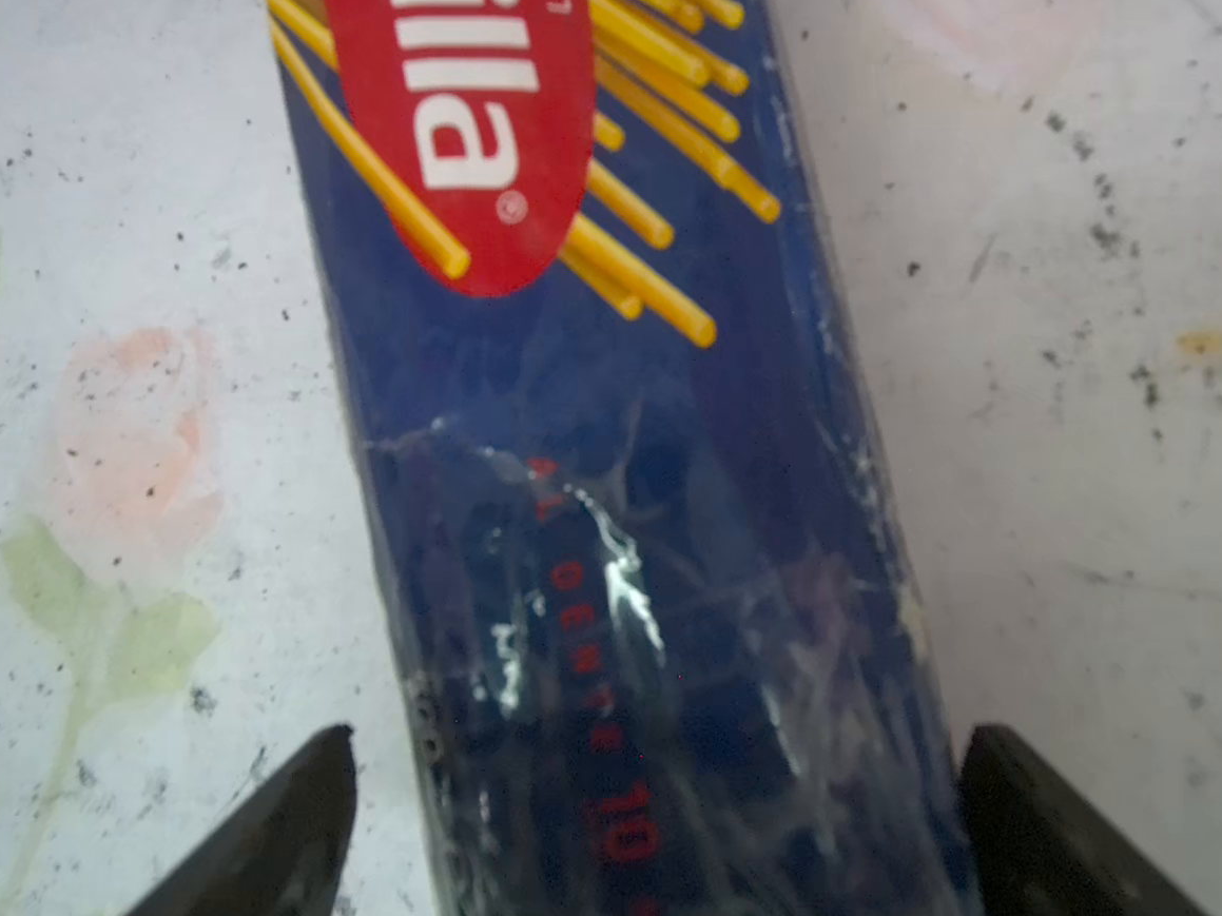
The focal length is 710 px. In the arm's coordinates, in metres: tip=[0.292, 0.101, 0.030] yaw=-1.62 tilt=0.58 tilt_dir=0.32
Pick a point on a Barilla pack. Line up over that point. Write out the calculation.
Barilla pack: pixel (654, 600)
Spot straight below the gripper: (652, 768)
Gap right in the picture: about 0.005 m
Gap up in the picture: about 0.025 m
Picture right, in the arm's axes = (cos(yaw), sin(yaw)) = (cos(-1.62), sin(-1.62)) = (-0.049, -0.999)
Picture up, in the arm's axes = (-sin(yaw), cos(yaw)) = (0.999, -0.049)
Move = gap right * picture right + gap up * picture up = 0.005 * (-0.049, -0.999) + 0.025 * (0.999, -0.049) = (0.025, -0.006) m
Target = tip + move = (0.292, 0.101) + (0.025, -0.006) = (0.317, 0.095) m
Distance to move = sqrt(0.025^2 + (-0.006)^2) = 0.026 m
Lined up before the move (within 0.02 m)? 0.026 >= 0.02, so no
